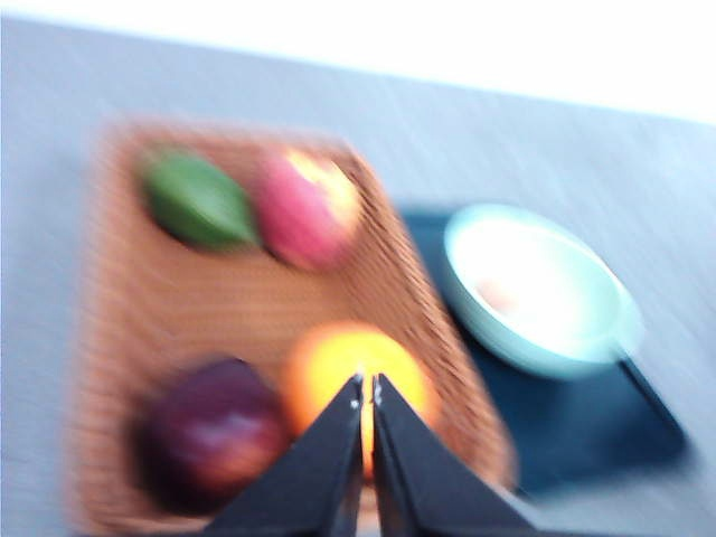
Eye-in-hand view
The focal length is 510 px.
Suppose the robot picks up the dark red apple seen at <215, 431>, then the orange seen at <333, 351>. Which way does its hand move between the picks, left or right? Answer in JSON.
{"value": "right"}

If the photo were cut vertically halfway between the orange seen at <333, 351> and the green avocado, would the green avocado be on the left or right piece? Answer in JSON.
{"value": "left"}

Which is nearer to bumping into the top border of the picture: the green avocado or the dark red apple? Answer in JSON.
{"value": "the green avocado"}

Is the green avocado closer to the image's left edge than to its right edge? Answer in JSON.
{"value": "yes"}

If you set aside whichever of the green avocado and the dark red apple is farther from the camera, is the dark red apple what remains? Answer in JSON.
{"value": "yes"}

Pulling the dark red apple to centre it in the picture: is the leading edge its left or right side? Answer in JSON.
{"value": "right"}

